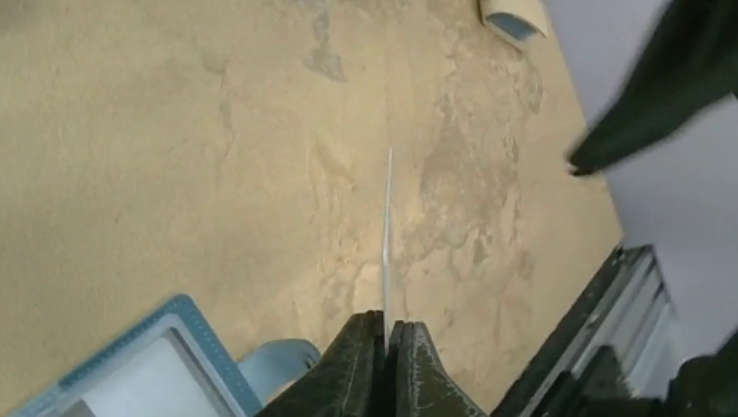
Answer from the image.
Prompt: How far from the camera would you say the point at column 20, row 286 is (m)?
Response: 0.219 m.

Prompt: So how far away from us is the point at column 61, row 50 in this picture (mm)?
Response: 249 mm.

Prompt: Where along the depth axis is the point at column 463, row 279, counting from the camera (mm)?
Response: 411 mm.

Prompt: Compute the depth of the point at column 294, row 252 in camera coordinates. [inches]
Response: 12.2 in.

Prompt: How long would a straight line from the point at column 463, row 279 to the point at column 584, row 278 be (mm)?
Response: 196 mm.

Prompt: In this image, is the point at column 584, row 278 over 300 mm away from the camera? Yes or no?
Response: Yes.

